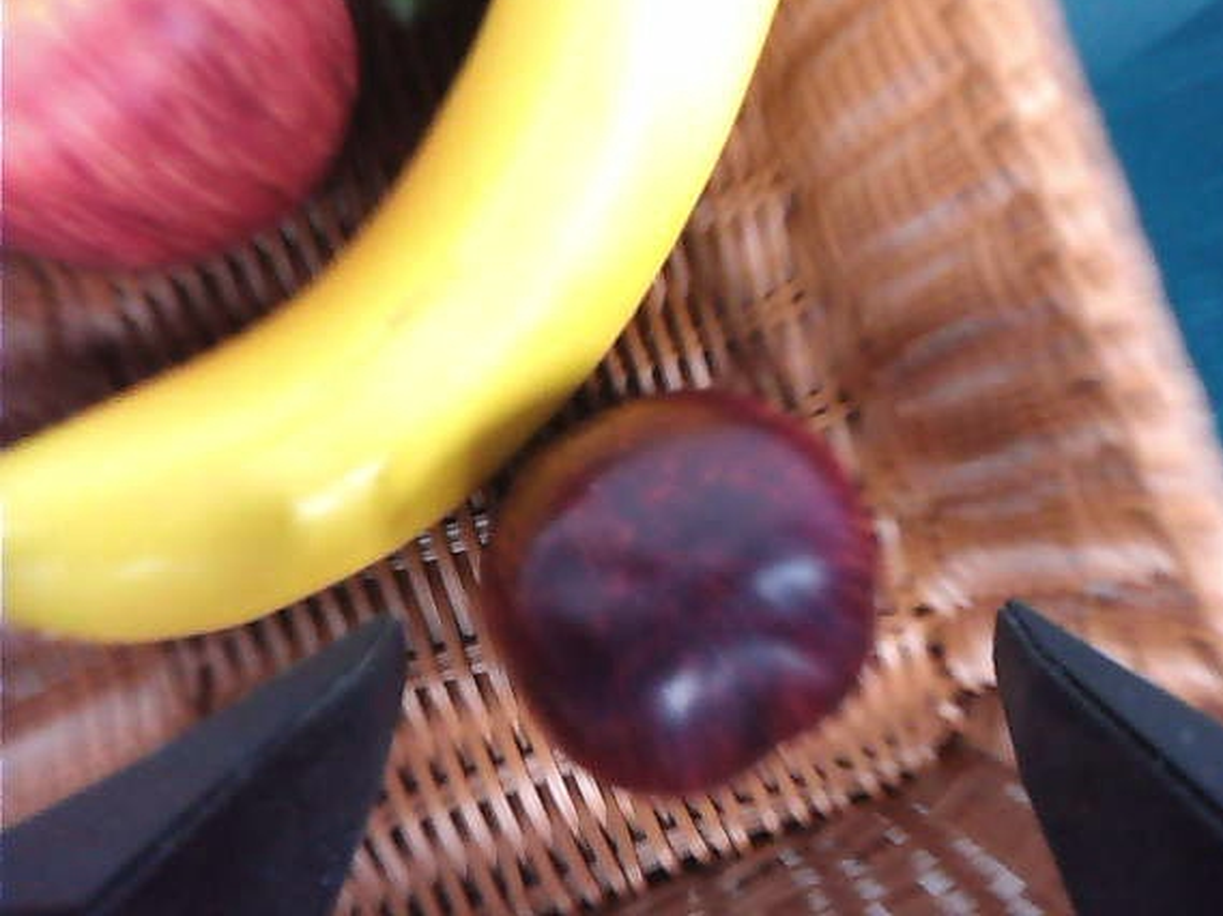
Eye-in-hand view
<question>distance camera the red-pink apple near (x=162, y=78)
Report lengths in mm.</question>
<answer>125</answer>
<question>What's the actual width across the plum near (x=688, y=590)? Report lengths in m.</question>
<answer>0.057</answer>
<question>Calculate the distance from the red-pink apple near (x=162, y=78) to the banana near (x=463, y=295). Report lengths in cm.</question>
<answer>4.6</answer>
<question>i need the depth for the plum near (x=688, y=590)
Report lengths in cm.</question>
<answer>12.6</answer>
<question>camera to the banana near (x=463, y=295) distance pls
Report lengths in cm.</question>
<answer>14.5</answer>
